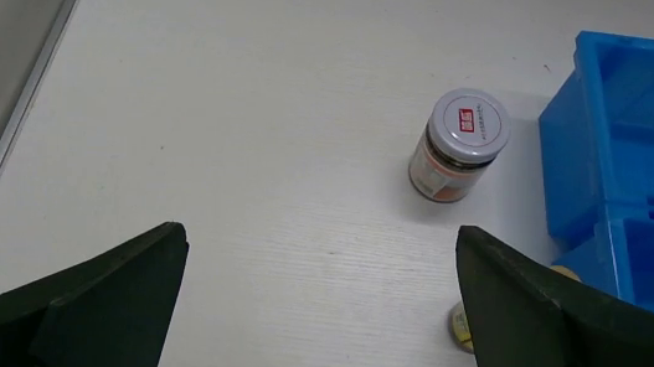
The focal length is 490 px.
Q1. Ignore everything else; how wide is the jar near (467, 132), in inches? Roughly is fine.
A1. 2 in.

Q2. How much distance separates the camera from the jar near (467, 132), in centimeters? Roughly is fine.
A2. 37 cm.

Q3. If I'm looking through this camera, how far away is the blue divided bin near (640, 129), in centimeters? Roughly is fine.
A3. 49 cm.

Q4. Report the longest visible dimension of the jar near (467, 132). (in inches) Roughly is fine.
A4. 4 in.

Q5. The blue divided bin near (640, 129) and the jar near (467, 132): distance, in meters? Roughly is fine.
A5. 0.24 m.

